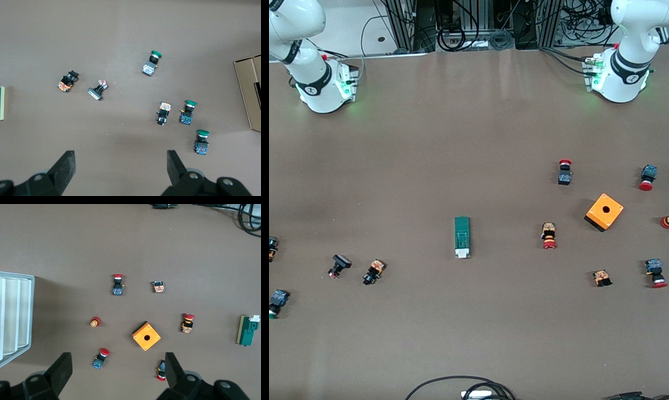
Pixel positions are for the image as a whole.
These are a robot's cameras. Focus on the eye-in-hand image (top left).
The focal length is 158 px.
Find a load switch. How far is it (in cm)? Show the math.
Position in the image: (2, 103)
Edge pixels: (2, 86), (2, 120)
Size in the image = 120 - 86 = 34 px
Physical size: about 12.3 cm
Distance from the camera = focal length * physical size / size in the image = 158 * 12.3 / 34 = 57.2 cm
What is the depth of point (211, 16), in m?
0.522
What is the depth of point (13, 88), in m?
0.565
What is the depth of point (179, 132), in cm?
54.6
